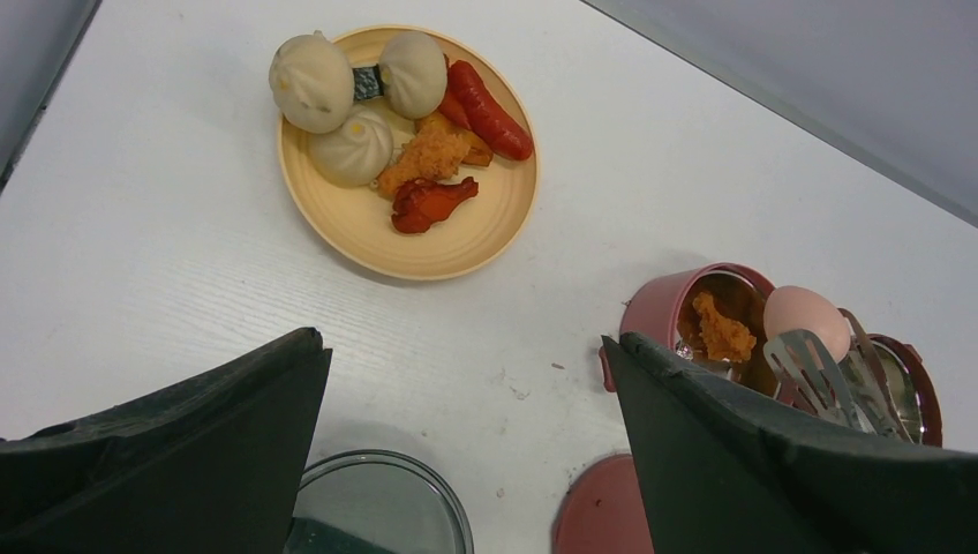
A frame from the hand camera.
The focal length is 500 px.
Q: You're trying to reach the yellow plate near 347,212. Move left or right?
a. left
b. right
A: a
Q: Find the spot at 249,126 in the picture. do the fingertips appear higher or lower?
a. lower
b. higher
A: a
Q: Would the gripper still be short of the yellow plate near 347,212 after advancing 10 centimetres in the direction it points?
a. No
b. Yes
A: b
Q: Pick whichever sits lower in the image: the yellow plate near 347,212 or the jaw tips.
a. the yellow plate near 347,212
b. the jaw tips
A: b
